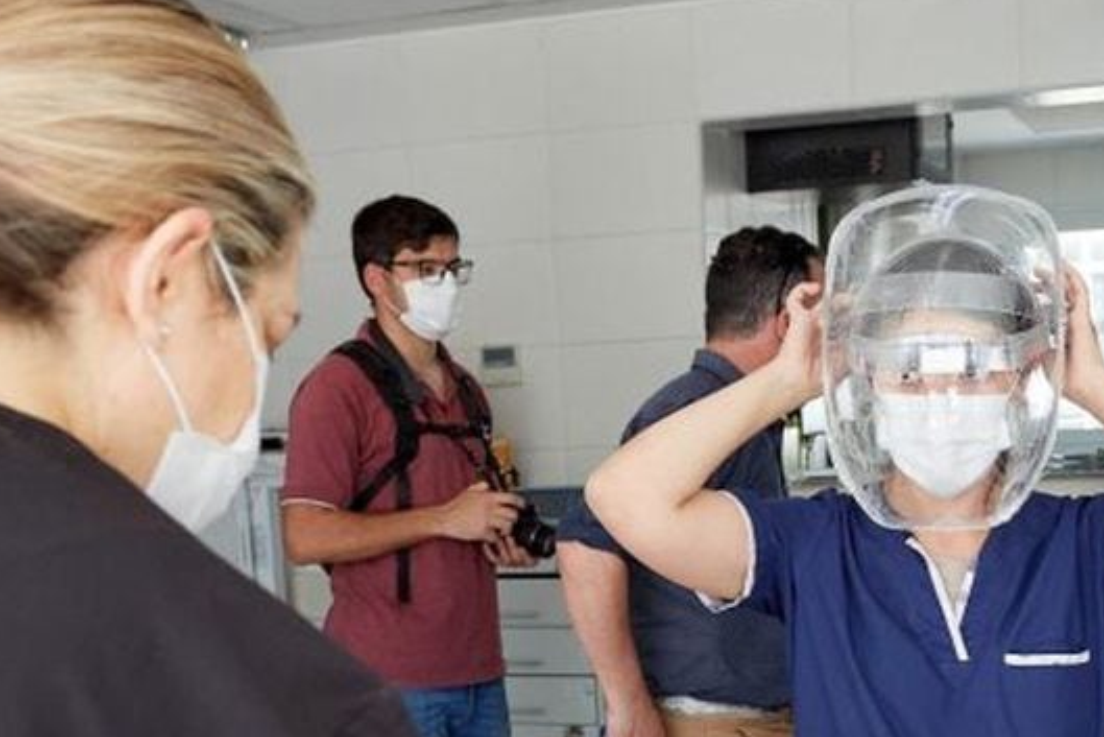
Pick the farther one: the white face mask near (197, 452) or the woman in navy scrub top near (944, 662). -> the woman in navy scrub top
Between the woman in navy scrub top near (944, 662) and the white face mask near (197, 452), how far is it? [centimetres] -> approximately 106.5 centimetres
